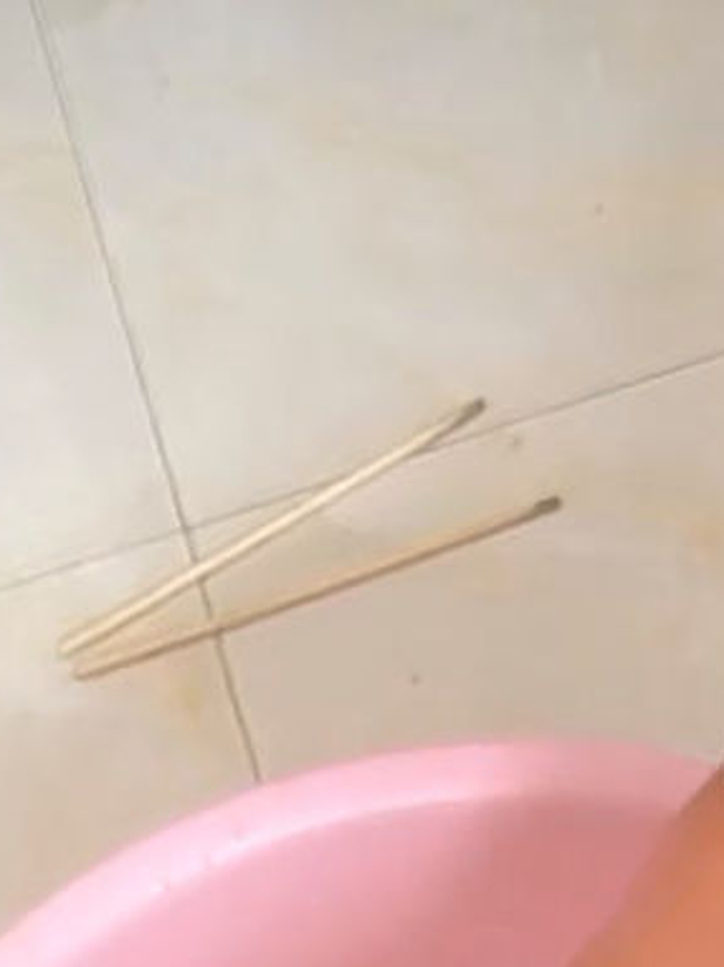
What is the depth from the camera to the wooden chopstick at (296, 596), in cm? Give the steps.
Edges: (73, 676), (562, 502)
True size parallel to the image plane ≈ 19.7 cm
Apparent size = √((562 - 73)² + (676 - 502)²) = 519 px
Focal length ≈ 1560 px
Depth = focal length · true size / apparent size = 1560 · 19.7 / 519 = 59.2 cm
